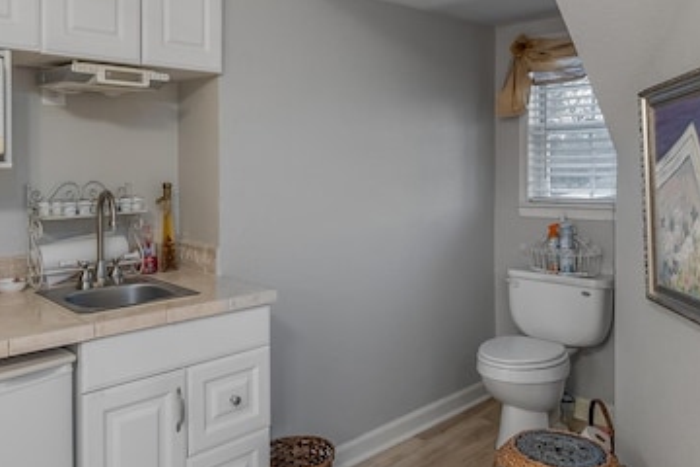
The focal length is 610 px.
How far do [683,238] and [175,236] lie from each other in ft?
6.11

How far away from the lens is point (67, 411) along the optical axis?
1.70 m

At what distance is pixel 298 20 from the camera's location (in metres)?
2.60

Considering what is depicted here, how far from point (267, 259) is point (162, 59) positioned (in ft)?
3.07

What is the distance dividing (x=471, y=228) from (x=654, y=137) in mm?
1844

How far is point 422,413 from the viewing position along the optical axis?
340 cm

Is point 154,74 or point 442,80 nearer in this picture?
point 154,74

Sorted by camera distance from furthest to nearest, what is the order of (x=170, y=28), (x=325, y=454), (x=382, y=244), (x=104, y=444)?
(x=382, y=244), (x=325, y=454), (x=170, y=28), (x=104, y=444)

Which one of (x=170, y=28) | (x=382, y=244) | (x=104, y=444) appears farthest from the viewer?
(x=382, y=244)

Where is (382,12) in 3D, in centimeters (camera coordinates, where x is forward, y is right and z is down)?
(300, 16, -113)

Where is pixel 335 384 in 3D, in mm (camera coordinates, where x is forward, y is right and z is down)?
(2917, -77, 695)

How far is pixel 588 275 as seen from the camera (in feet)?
10.8

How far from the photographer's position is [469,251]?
3.70 metres

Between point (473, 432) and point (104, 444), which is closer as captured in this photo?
point (104, 444)

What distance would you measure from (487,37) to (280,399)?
8.14 ft

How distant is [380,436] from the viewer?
10.4 feet

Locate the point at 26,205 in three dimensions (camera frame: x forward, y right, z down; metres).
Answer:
(2.14, -1.19, -0.10)

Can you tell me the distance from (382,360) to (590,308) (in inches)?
41.8

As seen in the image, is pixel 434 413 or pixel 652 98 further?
pixel 434 413

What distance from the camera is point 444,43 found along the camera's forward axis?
3400mm

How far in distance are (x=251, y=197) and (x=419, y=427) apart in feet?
5.43

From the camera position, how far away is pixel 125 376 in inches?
70.6

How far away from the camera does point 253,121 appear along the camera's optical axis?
96.7 inches
